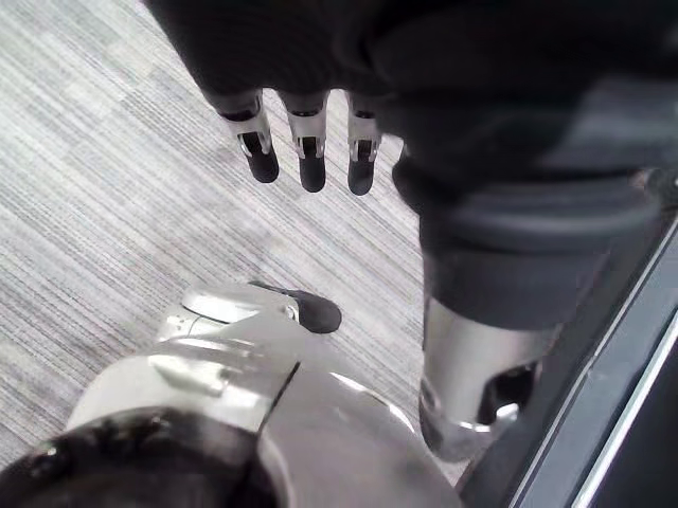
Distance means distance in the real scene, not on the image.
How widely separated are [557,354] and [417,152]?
0.749 metres

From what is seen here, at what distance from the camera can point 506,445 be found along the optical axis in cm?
61.1

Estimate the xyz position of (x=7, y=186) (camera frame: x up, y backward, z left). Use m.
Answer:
(0.124, -0.508, 0.547)

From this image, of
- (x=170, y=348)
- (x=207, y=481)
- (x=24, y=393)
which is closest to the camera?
(x=207, y=481)

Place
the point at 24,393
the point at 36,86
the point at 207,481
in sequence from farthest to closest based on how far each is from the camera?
1. the point at 36,86
2. the point at 24,393
3. the point at 207,481

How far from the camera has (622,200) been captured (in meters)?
0.057

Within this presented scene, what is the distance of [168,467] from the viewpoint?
95 millimetres

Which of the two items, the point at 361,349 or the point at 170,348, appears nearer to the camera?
the point at 170,348

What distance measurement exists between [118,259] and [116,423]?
0.528m

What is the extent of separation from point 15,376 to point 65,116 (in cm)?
42.3

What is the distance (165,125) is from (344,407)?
607 mm

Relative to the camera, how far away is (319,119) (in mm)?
145

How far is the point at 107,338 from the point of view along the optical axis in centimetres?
51.6

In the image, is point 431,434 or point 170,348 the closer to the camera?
point 431,434

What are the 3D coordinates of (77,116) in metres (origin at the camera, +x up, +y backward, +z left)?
(0.246, -0.535, 0.453)

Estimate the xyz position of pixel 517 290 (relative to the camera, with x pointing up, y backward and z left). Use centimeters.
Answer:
(-0.6, -6.9, -3.6)

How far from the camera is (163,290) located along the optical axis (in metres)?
0.538

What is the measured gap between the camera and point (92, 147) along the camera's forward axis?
0.536 m

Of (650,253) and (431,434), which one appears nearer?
(431,434)

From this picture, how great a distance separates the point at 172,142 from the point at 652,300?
944 millimetres

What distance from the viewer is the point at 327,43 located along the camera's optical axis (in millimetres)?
67

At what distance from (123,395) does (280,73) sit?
0.417 ft

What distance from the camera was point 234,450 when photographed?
106 mm
